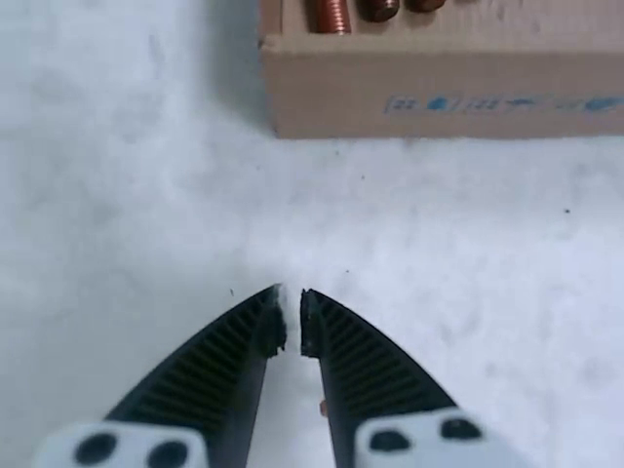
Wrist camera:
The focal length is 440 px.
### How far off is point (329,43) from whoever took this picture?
~3.9 inches

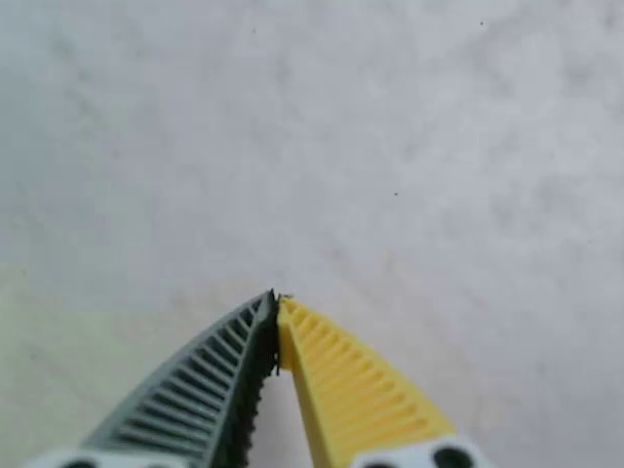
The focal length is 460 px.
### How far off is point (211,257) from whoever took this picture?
~5.7 inches

